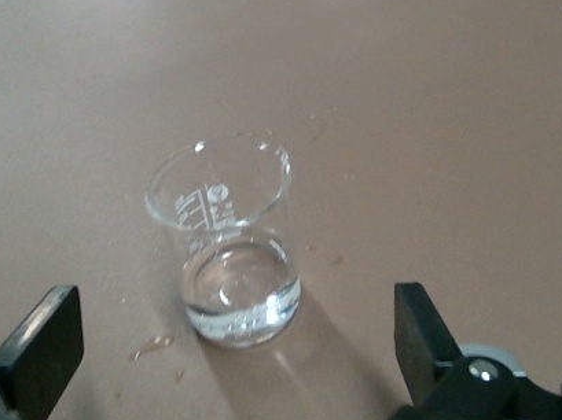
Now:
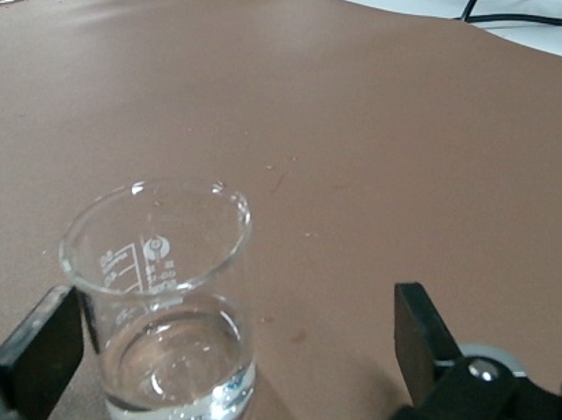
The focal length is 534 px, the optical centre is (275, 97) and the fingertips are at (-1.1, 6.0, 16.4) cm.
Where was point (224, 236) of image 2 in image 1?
[271, 182]
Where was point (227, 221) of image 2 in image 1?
[273, 171]
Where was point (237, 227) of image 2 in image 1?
[280, 176]
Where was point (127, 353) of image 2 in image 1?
[199, 273]
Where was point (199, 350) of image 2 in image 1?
[255, 271]
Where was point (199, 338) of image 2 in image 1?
[255, 262]
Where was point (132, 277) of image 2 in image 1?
[200, 216]
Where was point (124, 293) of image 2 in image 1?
[194, 228]
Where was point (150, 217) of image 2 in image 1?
[211, 168]
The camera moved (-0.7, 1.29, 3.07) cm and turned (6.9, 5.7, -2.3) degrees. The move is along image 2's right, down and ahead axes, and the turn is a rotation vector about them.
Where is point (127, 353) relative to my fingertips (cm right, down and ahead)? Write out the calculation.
Same point in image 1: (199, 273)
Lens distortion: small
With the camera's turn undone = (199, 273) rotated by (-6.9, -5.7, 2.3) degrees = (130, 348)
Disparity in y = 348 − 353 = -5 px, too small to triangulate
Depth by eye ≈ 15.4 cm
Right of the camera = (x − centre x) × depth / focal length = (127 − 275) × 15.4 / 534 = -4.3 cm
Down from the camera = (y − centre y) × depth / focal length = (353 − 97) × 15.4 / 534 = 7.4 cm
From the fingertips = (right, down, depth) − fingertips = (-4.3, 7.4, 15.4) − (-1.1, 6.0, 16.4) = (-3.2, 1.4, -1.0) cm
Between the fingers? maybe
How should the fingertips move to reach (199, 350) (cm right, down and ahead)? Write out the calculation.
Same point in image 1: (255, 271)
Lens distortion: small
With the camera's turn undone = (255, 271) rotated by (-6.9, -5.7, 2.3) degrees = (190, 345)
Disparity in x = 190 − 199 = -9 px, too small to triangulate
Depth by eye ≈ 15.9 cm
Right of the camera = (x − centre x) × depth / focal length = (199 − 275) × 15.9 / 534 = -2.3 cm
Down from the camera = (y − centre y) × depth / focal length = (350 − 97) × 15.9 / 534 = 7.5 cm
From the fingertips = (right, down, depth) − fingertips = (-2.3, 7.5, 15.9) − (-1.1, 6.0, 16.4) = (-1.2, 1.5, -0.5) cm
Between the fingers? maybe
